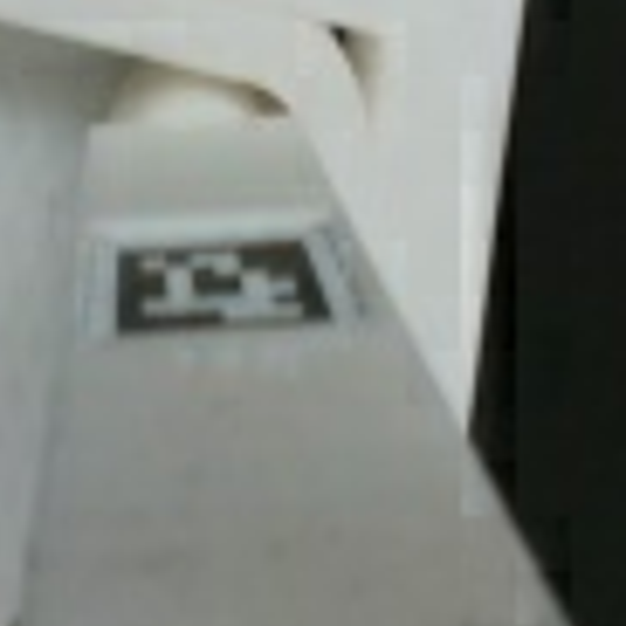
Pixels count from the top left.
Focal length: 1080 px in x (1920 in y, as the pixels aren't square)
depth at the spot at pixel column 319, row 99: 16.7cm
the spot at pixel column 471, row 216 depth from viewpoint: 17.4cm
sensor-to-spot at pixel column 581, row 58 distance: 20.1cm
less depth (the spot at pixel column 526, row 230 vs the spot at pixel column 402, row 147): the spot at pixel column 402, row 147
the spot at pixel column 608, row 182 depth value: 20.6cm
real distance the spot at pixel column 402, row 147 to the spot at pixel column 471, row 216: 1.3cm
